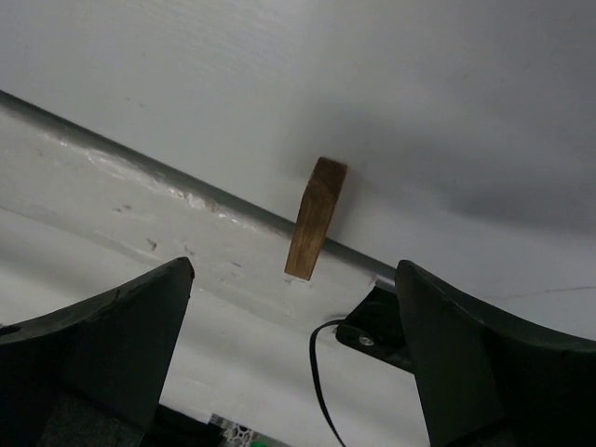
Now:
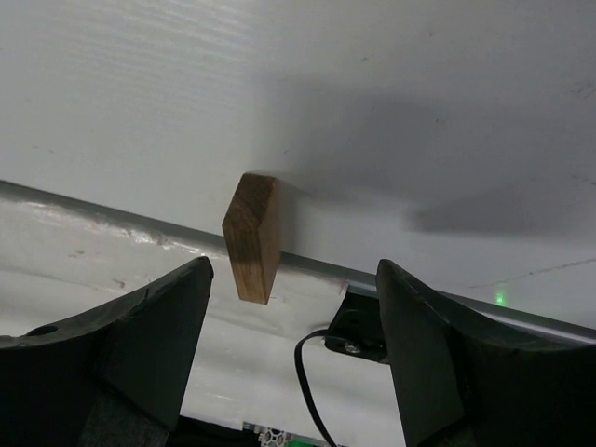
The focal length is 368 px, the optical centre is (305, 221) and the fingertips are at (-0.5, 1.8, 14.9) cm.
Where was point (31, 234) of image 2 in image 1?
[84, 181]
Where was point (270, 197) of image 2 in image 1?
[343, 181]
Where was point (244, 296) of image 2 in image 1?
[291, 270]
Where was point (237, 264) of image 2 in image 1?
[299, 236]
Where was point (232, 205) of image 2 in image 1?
[311, 181]
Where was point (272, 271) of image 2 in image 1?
[318, 252]
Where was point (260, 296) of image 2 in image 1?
[306, 272]
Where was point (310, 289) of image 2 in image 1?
[343, 277]
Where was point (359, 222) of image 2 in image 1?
[408, 219]
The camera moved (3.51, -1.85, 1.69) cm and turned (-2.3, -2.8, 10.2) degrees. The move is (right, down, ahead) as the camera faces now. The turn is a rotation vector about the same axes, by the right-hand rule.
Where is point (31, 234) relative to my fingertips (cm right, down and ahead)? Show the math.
Same point in image 1: (84, 181)
Lens distortion: small
Corrected for the turn = (84, 181) rotated by (2.3, 2.8, -10.2) degrees = (102, 205)
Parallax in x = 102 - 31 = 71 px
Pixels from centre = 102 - 305 = -203 px
Depth = (focal length * move right - pixels from centre * move ahead) / parallax = (368 * 3.51 - (-203) * 1.69) / 71 = (1291.68 - (-343.07)) / 71 = 1634.75 / 71 = 23.0 cm
Right of the camera ~ -17.4 cm
Down from the camera ~ 0.8 cm
Offset = (right, down, depth) - fingertips = (-17.4, 0.8, 23.0) - (-0.5, 1.8, 14.9) = (-16.9, -1.0, 8.1) cm
Between the fingers? no
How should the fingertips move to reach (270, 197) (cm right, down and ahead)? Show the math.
Same point in image 1: (343, 181)
Lens distortion: small
Corrected for the turn = (343, 181) rotated by (2.3, 2.8, -10.2) degrees = (352, 158)
Parallax in x = 352 - 270 = 82 px
Pixels from centre = 352 - 305 = 47 px
Depth = (focal length * move right - pixels from centre * move ahead) / parallax = (368 * 3.51 - 47 * 1.69) / 82 = (1291.68 - 79.43) / 82 = 1212.25 / 82 = 14.8 cm
Right of the camera = (x - centre x) * depth / focal length = (270 - 305) * 14.8 / 368 = -1.4 cm
Down from the camera = (y - centre y) * depth / focal length = (197 - 221) * 14.8 / 368 = -1.0 cm
Offset = (right, down, depth) - fingertips = (-1.4, -1.0, 14.8) - (-0.5, 1.8, 14.9) = (-0.9, -2.8, -0.1) cm
Between the fingers? no
